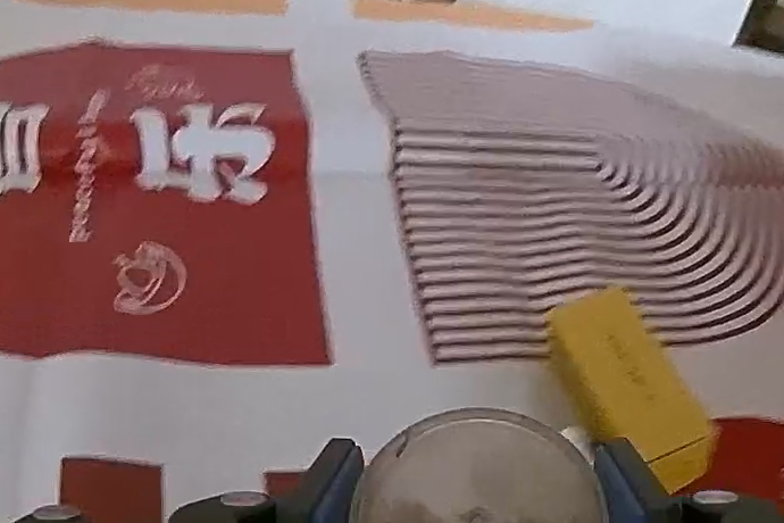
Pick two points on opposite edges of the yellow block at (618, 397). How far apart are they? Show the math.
True size ≈ 3.6 cm
Endpoints: (583, 420), (672, 363)
Size in the image = √((672 - 583)² + (420 - 363)²) = 106 px
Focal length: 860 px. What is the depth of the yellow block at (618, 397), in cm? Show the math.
Depth = focal length × true size / size in the image = 860 × 3.6 / 106 = 29.2 cm
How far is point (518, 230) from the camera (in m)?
0.377
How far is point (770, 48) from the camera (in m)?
2.601
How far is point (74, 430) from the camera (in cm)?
24.8
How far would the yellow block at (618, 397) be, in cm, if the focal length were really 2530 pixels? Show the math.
Depth = focal length × true size / size in the image = 2530 × 3.6 / 106 = 85.9 cm
